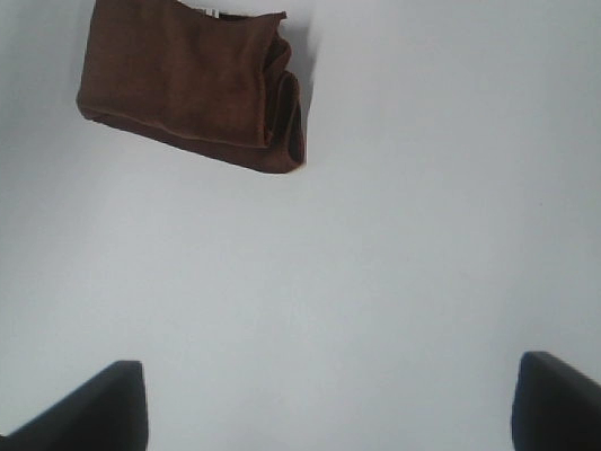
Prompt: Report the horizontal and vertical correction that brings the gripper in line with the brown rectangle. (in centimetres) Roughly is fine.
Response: left: 9 and up: 4

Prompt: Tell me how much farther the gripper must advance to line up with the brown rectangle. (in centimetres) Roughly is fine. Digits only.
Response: 32

